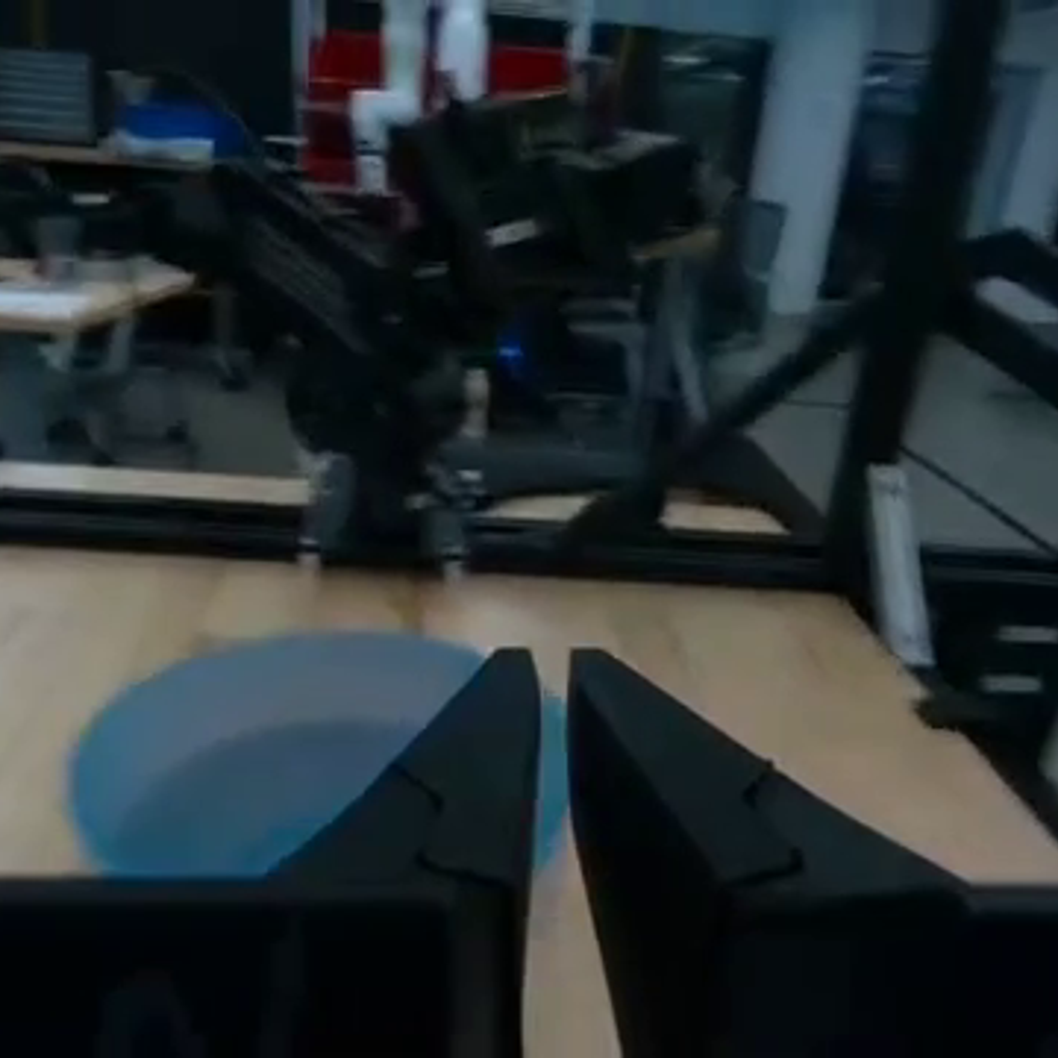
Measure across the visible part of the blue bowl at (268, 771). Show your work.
Physical size ≈ 16.3 cm
Edges: (81, 837), (462, 646)
Apparent size = √((462 - 81)² + (837 - 646)²) = 426 px
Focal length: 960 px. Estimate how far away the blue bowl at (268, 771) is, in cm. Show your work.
Depth = focal length · physical size / apparent size = 960 · 16.3 / 426 = 36.7 cm
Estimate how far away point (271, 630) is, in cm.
62.3
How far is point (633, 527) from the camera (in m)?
0.772
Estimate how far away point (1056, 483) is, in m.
3.660
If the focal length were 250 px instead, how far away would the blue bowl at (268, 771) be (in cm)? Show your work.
Depth = focal length · physical size / apparent size = 250 · 16.3 / 426 = 9.6 cm
